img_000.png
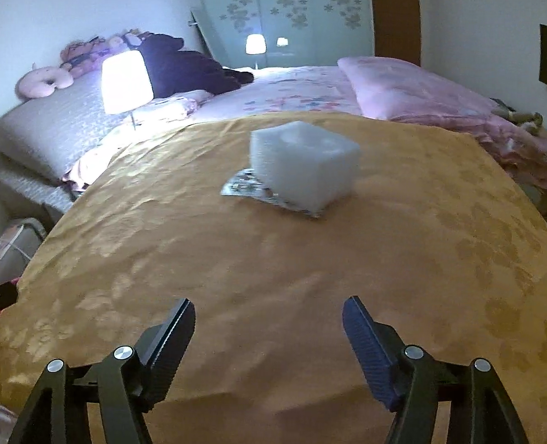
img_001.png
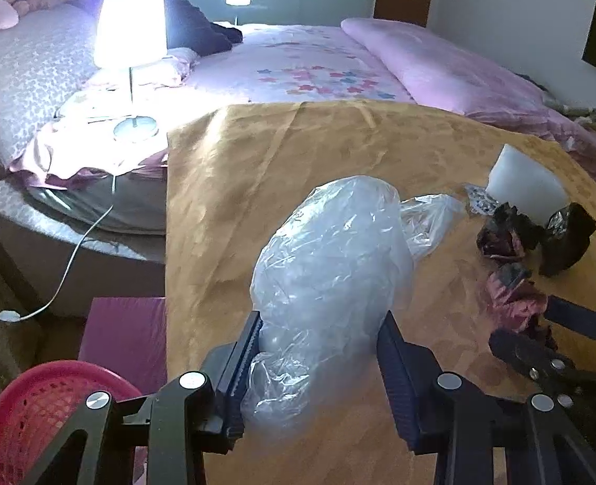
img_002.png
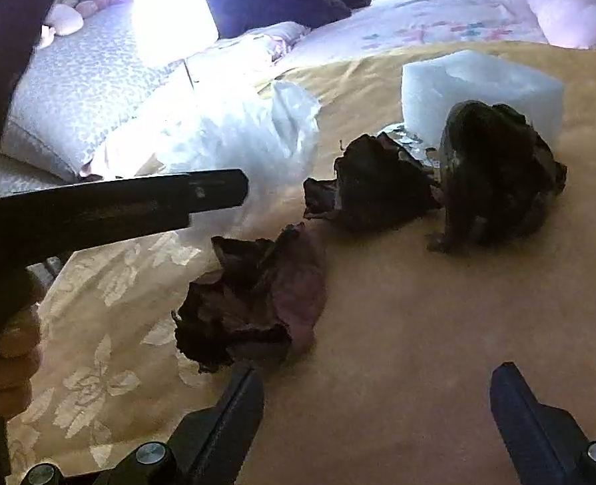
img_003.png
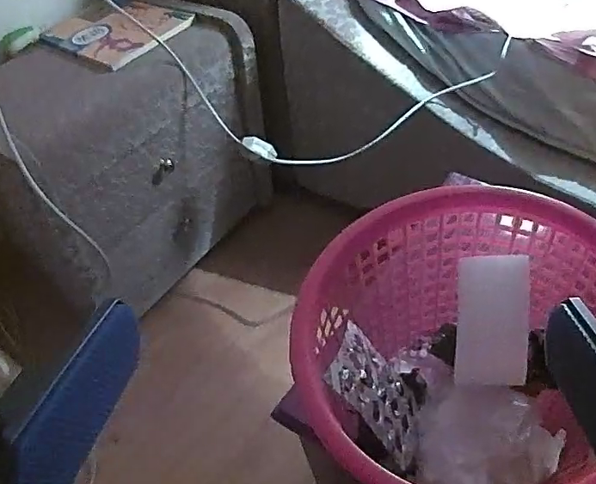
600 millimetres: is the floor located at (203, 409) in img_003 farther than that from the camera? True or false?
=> True
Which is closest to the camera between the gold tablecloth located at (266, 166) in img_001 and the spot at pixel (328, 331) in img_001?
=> The spot at pixel (328, 331) in img_001
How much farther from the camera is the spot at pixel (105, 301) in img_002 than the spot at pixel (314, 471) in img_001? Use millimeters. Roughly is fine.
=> 110 millimetres
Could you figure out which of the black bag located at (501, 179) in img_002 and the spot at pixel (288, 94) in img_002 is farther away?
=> The spot at pixel (288, 94) in img_002
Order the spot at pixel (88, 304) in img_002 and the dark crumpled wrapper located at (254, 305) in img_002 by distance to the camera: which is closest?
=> The dark crumpled wrapper located at (254, 305) in img_002
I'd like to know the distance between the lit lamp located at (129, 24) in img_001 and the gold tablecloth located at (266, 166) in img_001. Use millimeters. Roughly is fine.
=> 512 millimetres
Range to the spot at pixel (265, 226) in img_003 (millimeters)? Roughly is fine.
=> 1079 millimetres
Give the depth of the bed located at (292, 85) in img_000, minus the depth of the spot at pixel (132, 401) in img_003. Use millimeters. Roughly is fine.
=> 413 millimetres
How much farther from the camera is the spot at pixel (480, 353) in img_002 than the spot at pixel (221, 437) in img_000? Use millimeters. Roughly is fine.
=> 44 millimetres
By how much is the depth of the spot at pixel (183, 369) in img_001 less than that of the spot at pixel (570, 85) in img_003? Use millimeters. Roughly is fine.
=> 514 millimetres
